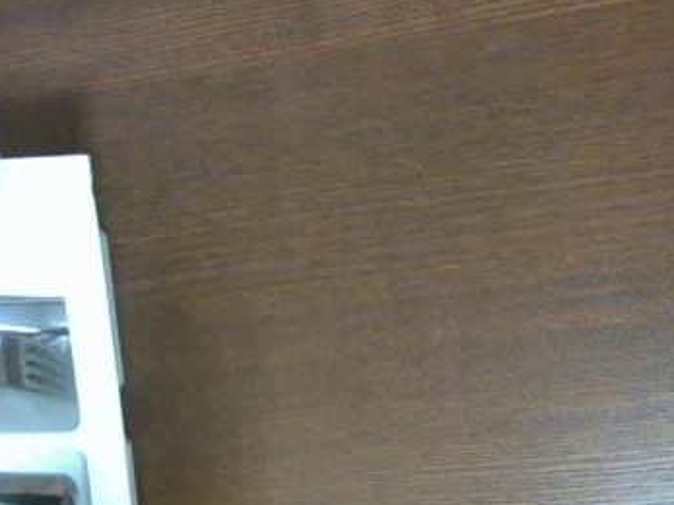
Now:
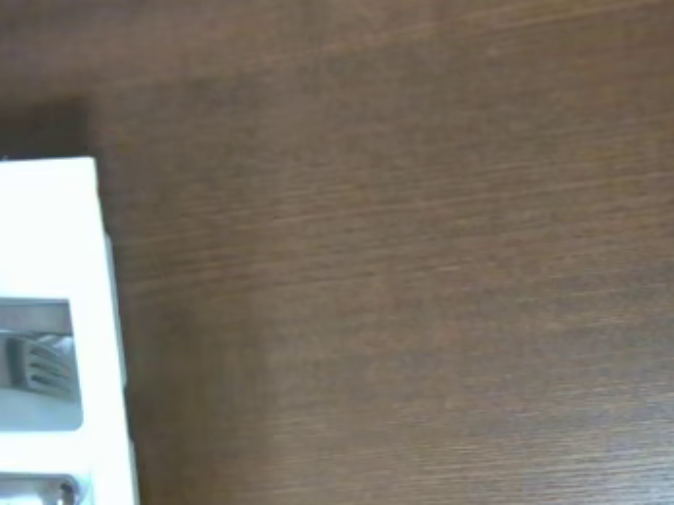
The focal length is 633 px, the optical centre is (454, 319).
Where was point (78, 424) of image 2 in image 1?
[75, 424]
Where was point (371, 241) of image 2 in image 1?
[370, 239]
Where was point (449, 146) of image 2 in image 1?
[449, 143]
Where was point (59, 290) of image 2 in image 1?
[55, 288]
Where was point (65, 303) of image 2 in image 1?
[61, 302]
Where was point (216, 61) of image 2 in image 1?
[213, 56]
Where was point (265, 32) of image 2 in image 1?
[262, 27]
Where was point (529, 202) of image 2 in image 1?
[530, 200]
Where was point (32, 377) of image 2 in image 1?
[28, 376]
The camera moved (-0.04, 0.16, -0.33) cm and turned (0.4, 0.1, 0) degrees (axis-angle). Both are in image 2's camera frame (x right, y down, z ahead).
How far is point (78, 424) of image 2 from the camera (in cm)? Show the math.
Same point in image 1: (75, 424)
Lens distortion: small
Corrected for the turn = (75, 424) rotated by (-0.4, -0.1, 0) degrees = (73, 429)
Disparity in x = 73 - 78 = -5 px, too small to triangulate
Estimated depth ≈ 31.7 cm
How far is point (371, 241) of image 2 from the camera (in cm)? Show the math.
Same point in image 1: (370, 239)
Lens distortion: small
Corrected for the turn = (370, 239) rotated by (-0.4, -0.1, 0) degrees = (369, 243)
Disparity in x = 369 - 371 = -2 px, too small to triangulate
Estimated depth ≈ 30.3 cm
